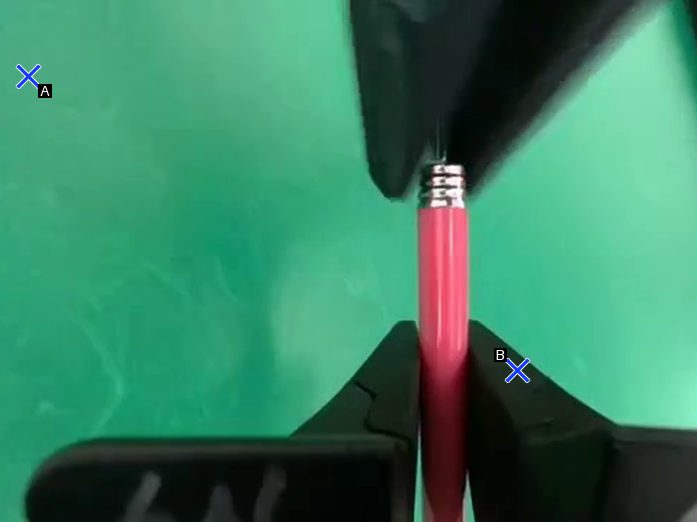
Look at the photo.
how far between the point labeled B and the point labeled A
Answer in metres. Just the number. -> 0.171
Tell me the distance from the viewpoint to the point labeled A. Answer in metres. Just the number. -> 0.158
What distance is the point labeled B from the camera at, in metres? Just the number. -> 0.078
